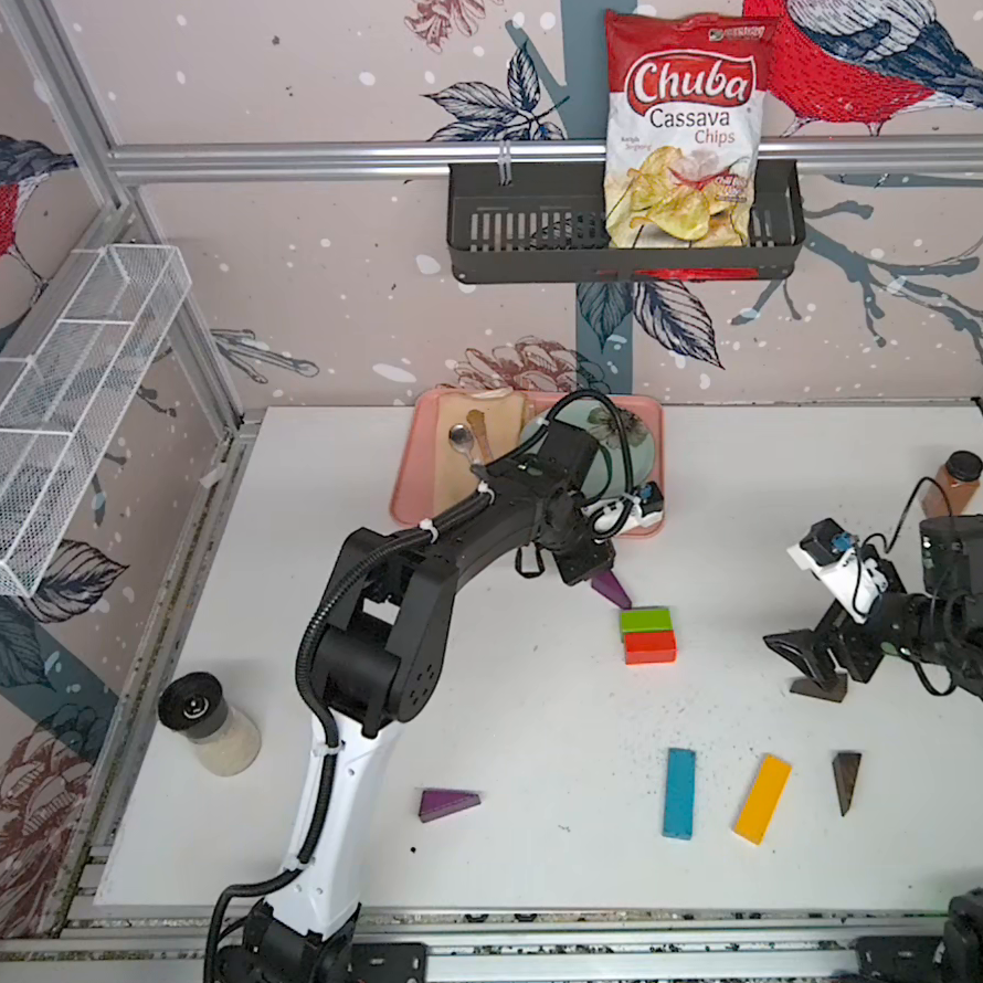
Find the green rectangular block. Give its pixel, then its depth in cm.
(631, 620), 98.3 cm
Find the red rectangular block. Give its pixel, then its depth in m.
(656, 647), 0.949 m
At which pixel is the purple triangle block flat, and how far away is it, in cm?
(435, 804), 83.6 cm
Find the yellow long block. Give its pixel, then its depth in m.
(759, 810), 0.852 m
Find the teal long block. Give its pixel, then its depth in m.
(680, 763), 0.877 m
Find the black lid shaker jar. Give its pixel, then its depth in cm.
(225, 739), 84.1 cm
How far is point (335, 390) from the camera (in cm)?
124.0
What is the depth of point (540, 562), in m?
0.933
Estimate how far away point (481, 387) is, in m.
1.247
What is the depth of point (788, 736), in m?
0.907
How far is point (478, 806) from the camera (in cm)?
85.3
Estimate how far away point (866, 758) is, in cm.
88.0
